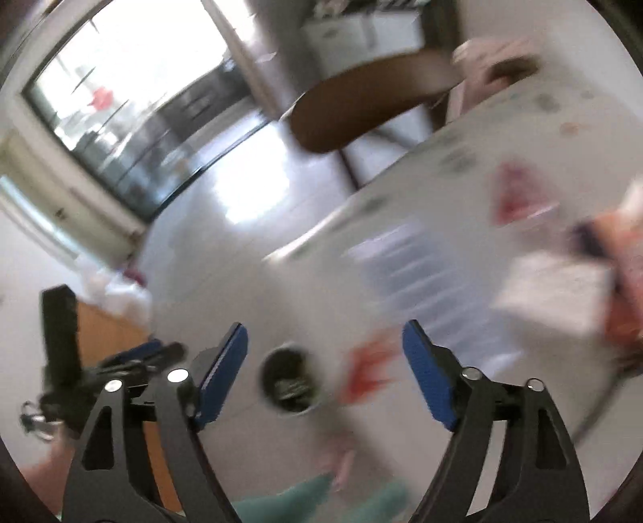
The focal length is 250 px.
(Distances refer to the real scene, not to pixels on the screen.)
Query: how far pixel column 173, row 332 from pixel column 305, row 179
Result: Approx. 1.25 metres
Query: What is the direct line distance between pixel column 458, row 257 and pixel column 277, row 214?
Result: Approx. 1.27 metres
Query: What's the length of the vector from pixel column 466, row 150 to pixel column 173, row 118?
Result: Approx. 2.86 metres
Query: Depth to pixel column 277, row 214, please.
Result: Approx. 1.40 metres
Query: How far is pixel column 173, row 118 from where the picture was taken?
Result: Approx. 1.96 metres
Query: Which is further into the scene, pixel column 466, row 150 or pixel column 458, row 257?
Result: Pixel column 466, row 150
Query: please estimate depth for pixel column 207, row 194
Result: Approx. 1.84 metres
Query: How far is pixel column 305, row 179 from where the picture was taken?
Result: Approx. 1.47 metres
